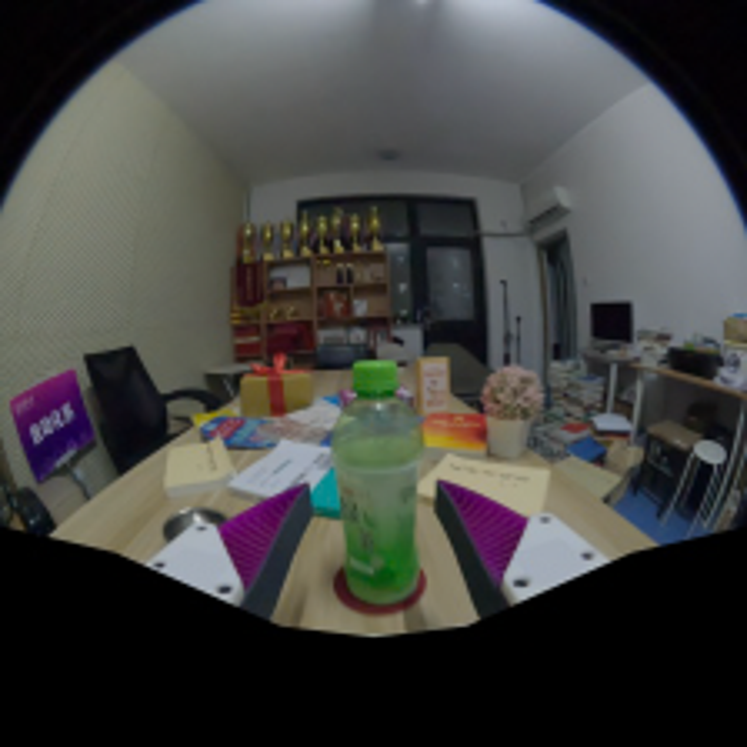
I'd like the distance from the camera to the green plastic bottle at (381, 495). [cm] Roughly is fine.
16 centimetres

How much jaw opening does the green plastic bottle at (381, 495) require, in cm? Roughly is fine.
4 centimetres

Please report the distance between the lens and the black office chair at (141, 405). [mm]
1153 millimetres

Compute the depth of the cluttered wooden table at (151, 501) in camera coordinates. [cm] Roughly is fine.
31 centimetres

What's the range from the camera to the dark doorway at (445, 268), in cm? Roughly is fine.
338 centimetres

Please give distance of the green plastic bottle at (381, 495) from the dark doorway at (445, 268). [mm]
3599 millimetres

